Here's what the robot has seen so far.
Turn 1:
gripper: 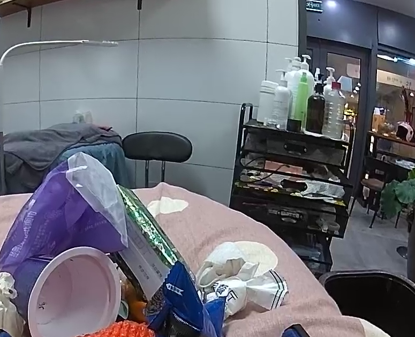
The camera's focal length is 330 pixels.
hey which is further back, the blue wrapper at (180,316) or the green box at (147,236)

The green box

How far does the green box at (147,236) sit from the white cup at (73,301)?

9.0 centimetres

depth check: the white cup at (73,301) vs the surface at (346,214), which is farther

The surface at (346,214)

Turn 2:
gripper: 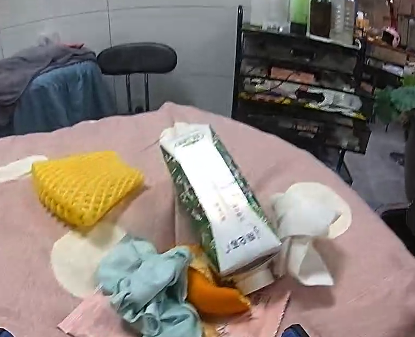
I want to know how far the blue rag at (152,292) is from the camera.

18.9 centimetres

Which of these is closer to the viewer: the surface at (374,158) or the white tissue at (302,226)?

The white tissue at (302,226)

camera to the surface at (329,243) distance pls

24.6 centimetres

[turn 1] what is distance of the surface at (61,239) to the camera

23.5 centimetres

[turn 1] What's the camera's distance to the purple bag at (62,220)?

22.9 centimetres

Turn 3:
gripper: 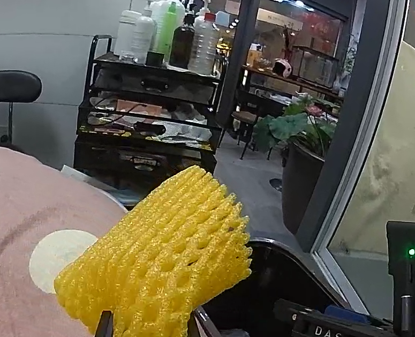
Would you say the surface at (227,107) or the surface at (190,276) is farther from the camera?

The surface at (227,107)

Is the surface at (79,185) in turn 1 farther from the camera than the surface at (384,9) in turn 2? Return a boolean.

False

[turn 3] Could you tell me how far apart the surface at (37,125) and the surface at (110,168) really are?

74.2 centimetres

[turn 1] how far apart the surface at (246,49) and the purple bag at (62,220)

135.3 centimetres

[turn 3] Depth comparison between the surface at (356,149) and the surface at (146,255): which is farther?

The surface at (356,149)

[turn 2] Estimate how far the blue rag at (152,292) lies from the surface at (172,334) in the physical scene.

2.9 centimetres

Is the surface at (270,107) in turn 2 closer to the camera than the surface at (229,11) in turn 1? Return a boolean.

True

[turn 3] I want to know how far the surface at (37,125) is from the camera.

126.7 centimetres

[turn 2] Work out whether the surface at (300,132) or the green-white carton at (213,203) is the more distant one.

The surface at (300,132)

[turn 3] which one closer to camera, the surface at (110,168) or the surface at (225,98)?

The surface at (110,168)

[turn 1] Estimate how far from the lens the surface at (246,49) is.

141.8 centimetres

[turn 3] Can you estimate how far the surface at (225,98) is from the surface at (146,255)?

445.5 centimetres

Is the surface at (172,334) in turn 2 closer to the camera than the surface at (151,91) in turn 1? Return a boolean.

True

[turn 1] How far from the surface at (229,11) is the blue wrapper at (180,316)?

146.9 centimetres

